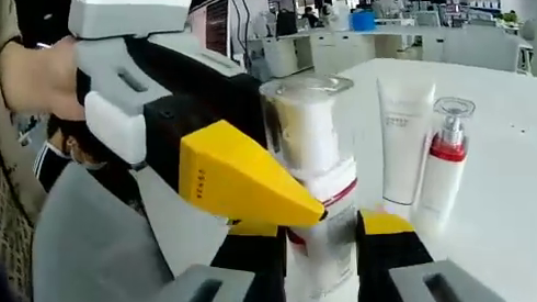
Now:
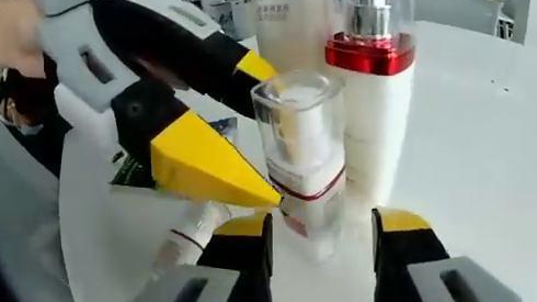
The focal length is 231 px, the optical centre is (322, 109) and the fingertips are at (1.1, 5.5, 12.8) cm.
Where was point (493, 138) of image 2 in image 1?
[510, 174]
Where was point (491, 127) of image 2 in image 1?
[509, 165]
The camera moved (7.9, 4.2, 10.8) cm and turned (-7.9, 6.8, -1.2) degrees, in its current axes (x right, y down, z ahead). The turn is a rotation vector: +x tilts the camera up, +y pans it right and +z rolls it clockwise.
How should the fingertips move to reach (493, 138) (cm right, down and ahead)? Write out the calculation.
Same point in image 1: (510, 174)
Lens distortion: too large to triangulate
Depth ~ 21.5 cm
Right of the camera ~ 20.1 cm
Down from the camera ~ 3.4 cm
Offset = (right, down, depth) - fingertips = (20.1, 3.4, 21.5) - (1.1, 5.5, 12.8) = (19.0, -2.1, 8.7) cm
Between the fingers? no
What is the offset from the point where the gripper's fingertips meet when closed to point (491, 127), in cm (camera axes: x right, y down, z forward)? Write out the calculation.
Same point in image 1: (509, 165)
Lens distortion: too large to triangulate
Depth ~ 23.2 cm
Right of the camera ~ 21.1 cm
Down from the camera ~ 2.3 cm
Offset = (right, down, depth) - fingertips = (21.1, 2.3, 23.2) - (1.1, 5.5, 12.8) = (20.0, -3.2, 10.4) cm
Between the fingers? no
